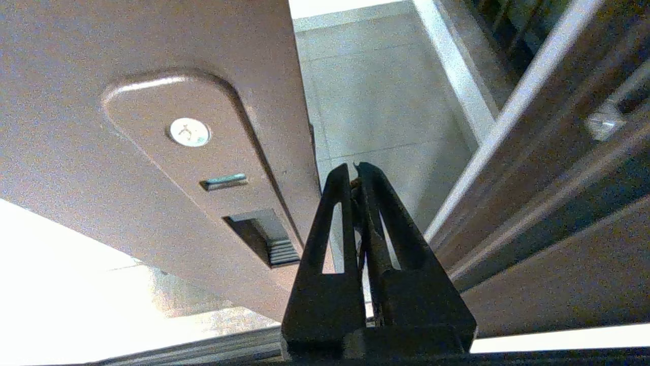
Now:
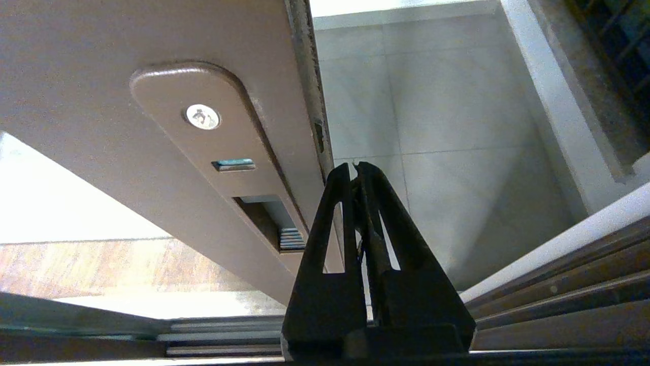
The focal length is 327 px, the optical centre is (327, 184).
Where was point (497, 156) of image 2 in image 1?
[421, 150]
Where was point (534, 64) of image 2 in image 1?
[447, 60]
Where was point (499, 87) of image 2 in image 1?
[419, 84]
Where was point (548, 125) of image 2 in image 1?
[464, 117]
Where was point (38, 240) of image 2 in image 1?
out of view
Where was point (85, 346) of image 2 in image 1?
out of view
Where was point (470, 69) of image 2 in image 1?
[391, 69]
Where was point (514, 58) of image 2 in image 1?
[430, 55]
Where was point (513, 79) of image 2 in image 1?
[430, 75]
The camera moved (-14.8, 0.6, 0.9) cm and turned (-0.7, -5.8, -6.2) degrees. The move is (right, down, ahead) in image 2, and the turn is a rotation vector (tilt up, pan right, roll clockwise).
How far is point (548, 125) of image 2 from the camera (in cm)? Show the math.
Match in image 1: (464, 117)
Lens distortion: small
Corrected for the turn = (464, 117) rotated by (0.7, 5.8, 6.2) degrees = (512, 127)
Parallax in x = 512 − 548 = -36 px
Pixels from centre = 512 − 327 = 185 px
Depth = (focal length × move right − pixels from centre × move ahead) ÷ parallax = (327 × (-14.8) − 185 × 0.9) ÷ (-36) = (-4839.6 − 166.5) ÷ (-36) = -5006.1 ÷ (-36) = 139.1 cm
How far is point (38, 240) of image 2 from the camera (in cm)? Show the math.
Match in image 1: out of view, so can't triangulate
Estimated depth ≈ 133.8 cm
